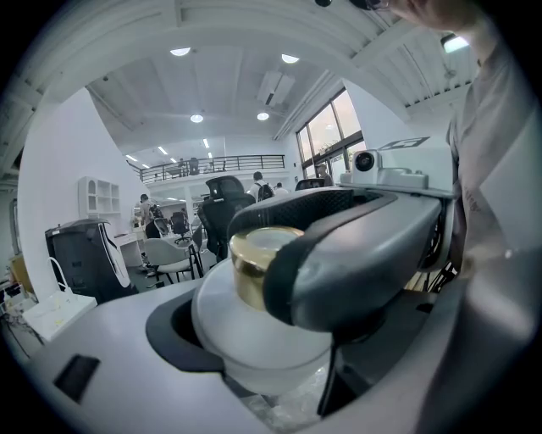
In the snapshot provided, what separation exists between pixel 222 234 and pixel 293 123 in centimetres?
618.2

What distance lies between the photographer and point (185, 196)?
214.23 inches

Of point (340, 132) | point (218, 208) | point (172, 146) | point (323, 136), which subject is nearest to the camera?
point (218, 208)

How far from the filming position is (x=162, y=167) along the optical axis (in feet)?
16.97

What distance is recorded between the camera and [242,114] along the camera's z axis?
515.2 cm

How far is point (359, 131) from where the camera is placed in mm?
2881

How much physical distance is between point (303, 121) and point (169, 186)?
22.759 ft

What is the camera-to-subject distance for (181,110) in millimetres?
3980

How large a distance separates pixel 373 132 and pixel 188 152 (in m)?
7.62

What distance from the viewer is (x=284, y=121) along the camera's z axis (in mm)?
5125

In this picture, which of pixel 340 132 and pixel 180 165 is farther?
pixel 180 165

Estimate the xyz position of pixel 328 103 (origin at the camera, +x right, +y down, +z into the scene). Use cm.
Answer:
(213.4, -415.5, 361.2)

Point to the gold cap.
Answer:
(253, 254)

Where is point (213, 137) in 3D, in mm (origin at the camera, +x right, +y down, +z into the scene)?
(-2891, -3960, 5608)

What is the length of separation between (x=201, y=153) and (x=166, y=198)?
296.3 centimetres

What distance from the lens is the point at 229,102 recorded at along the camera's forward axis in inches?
170.58

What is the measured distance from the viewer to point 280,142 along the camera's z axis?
6728 mm

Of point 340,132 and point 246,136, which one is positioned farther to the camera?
point 246,136
